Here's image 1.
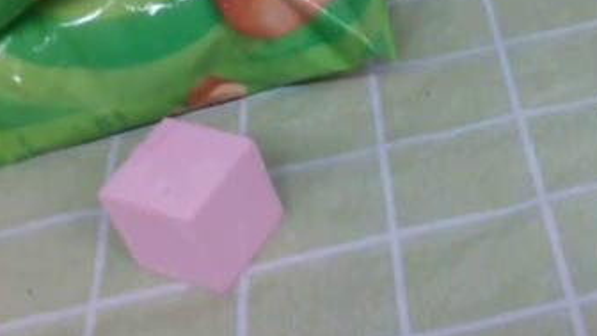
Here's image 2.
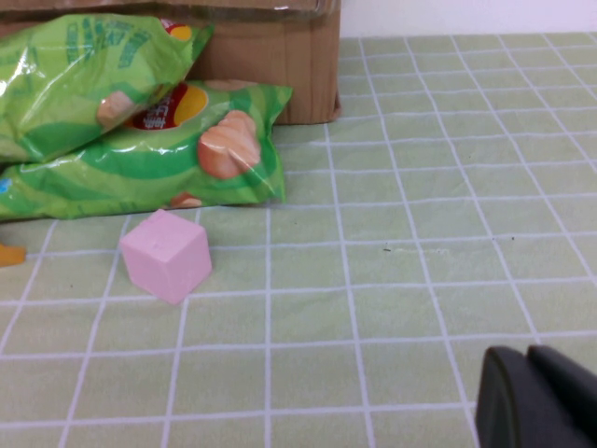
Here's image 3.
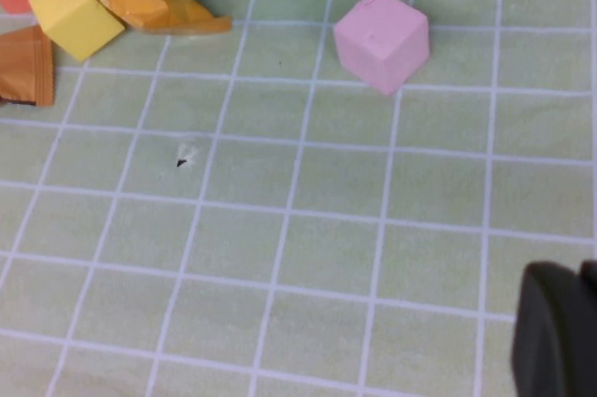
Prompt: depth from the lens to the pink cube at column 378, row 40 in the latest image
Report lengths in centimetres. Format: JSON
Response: {"estimate_cm": 38}

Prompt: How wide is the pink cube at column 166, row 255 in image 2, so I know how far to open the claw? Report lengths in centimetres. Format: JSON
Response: {"estimate_cm": 5}

